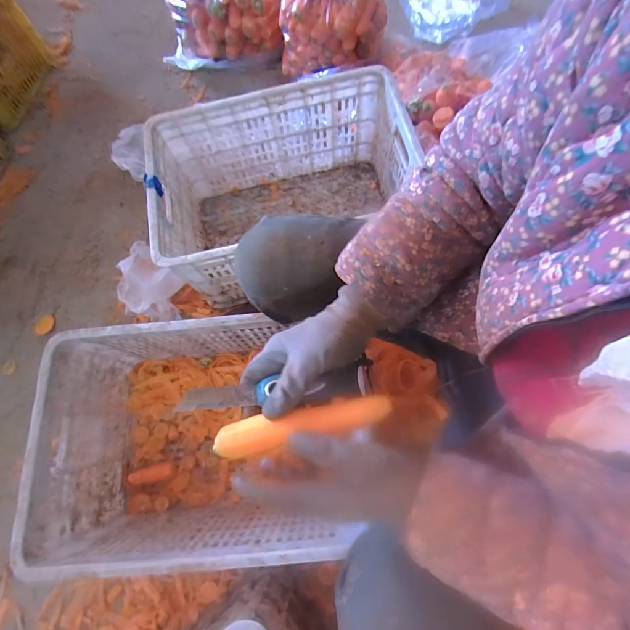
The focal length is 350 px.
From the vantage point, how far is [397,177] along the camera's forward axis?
76.6 cm

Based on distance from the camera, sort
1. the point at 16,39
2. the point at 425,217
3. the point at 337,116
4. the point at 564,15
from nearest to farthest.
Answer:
the point at 564,15, the point at 425,217, the point at 337,116, the point at 16,39

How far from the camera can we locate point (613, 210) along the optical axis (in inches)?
7.12

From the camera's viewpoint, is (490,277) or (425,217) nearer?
(490,277)

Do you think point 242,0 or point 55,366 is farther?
point 242,0

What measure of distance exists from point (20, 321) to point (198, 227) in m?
0.557

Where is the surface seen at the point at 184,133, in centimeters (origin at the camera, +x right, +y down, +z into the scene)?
(-30.7, -43.0, 79.1)

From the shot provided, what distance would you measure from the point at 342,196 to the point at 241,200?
293 millimetres

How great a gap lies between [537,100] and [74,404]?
799mm

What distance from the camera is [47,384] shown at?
594 millimetres

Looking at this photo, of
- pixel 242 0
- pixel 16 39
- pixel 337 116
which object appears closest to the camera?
pixel 337 116

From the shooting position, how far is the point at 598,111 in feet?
0.524

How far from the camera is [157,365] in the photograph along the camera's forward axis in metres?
0.814

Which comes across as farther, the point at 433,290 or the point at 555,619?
the point at 433,290

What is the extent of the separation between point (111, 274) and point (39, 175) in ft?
1.700

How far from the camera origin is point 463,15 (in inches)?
39.68

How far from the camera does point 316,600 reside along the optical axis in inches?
28.17

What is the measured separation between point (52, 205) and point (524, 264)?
1345 mm

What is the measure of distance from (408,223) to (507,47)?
0.921 m

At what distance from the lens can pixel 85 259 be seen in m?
1.017

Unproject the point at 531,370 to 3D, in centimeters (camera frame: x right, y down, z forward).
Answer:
(15.8, 3.9, 25.7)

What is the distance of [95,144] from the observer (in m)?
1.183

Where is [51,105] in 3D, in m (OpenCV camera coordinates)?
(-0.962, -0.768, 1.217)
